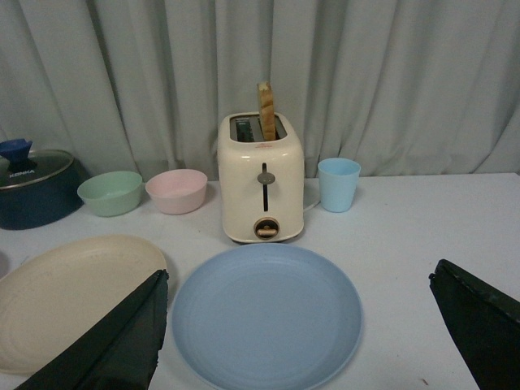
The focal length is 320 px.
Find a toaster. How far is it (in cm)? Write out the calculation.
Position in the image: (261, 171)
Opposite edges: (220, 180), (304, 174)
Apparent size = sqrt((304 - 220)^2 + (180 - 174)^2) = 84 px
Actual size ≈ 12.6 cm
Depth = focal length * actual size / apparent size = 320 * 12.6 / 84 = 48.0 cm
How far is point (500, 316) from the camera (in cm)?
7.4
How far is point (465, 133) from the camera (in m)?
0.66
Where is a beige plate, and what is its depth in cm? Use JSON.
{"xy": [63, 290], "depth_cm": 44.2}
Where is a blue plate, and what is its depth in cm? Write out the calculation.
Position in the image: (268, 314)
Opposite edges: (172, 316), (361, 316)
Apparent size = 361 - 172 = 189 px
Actual size ≈ 22.0 cm
Depth = focal length * actual size / apparent size = 320 * 22.0 / 189 = 37.2 cm
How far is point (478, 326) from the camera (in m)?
0.08
